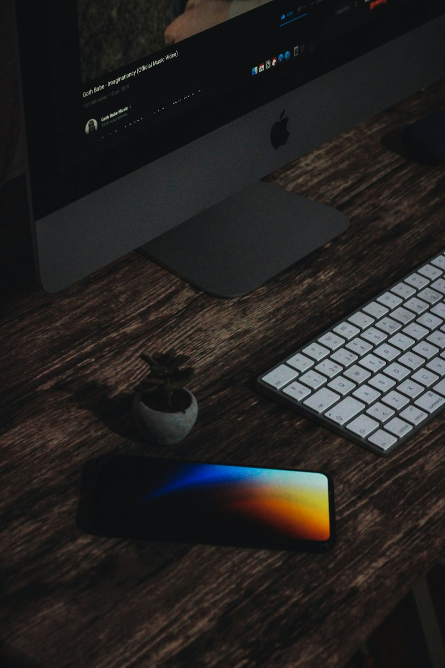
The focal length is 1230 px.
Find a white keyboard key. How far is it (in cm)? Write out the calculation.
Pixel: (345, 410)
Endpoints: (329, 418), (361, 402)
Apparent span = sqrt((361 - 329)**2 + (418 - 402)**2) = 36 px
Actual span ~ 2.3 cm
Distance from the camera = focal length * actual span / apparent span = 1230 * 2.3 / 36 = 78.6 cm
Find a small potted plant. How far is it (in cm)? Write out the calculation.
Pixel: (165, 399)
Endpoints: (163, 444), (167, 350)
Apparent span = sqrt((167 - 163)**2 + (444 - 350)**2) = 94 px
Actual span ~ 5.9 cm
Distance from the camera = focal length * actual span / apparent span = 1230 * 5.9 / 94 = 77.2 cm
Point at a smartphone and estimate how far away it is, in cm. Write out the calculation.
Pixel: (211, 503)
Endpoints: (91, 493), (333, 513)
Apparent span = sqrt((333 - 91)**2 + (513 - 493)**2) = 243 px
Actual span ~ 14.4 cm
Distance from the camera = focal length * actual span / apparent span = 1230 * 14.4 / 243 = 72.9 cm
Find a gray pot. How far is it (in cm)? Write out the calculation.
Pixel: (163, 422)
Endpoints: (134, 420), (193, 423)
Apparent span = sqrt((193 - 134)**2 + (423 - 420)**2) = 59 px
Actual span ~ 3.7 cm
Distance from the camera = focal length * actual span / apparent span = 1230 * 3.7 / 59 = 77.1 cm
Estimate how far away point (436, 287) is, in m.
0.89
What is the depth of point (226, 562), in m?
0.71
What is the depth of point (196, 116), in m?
0.85
